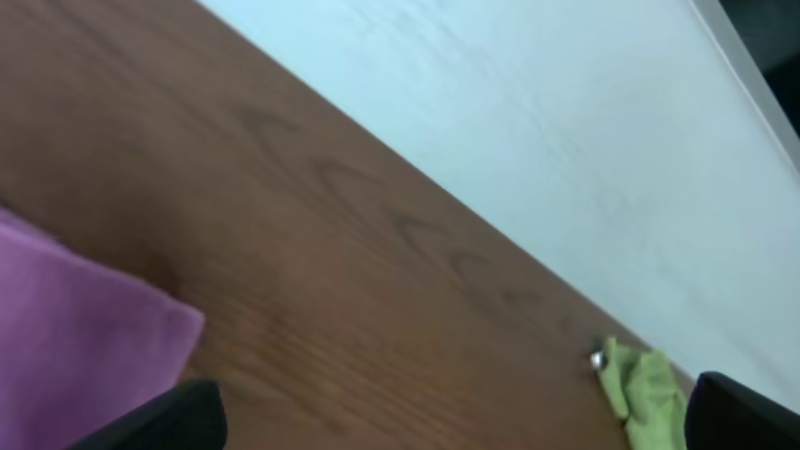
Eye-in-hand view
How far apart are the fingertips and the purple cloth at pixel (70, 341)? Use centimetres. Answer: 21.8 cm
